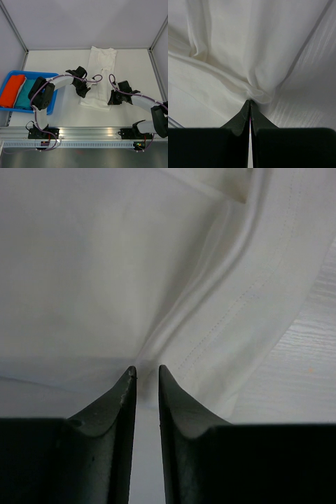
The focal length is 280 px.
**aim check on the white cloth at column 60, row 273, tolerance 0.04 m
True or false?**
False

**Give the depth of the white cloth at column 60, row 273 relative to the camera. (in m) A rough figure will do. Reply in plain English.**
The white cloth at column 60, row 273 appears at a camera distance of 0.13 m.

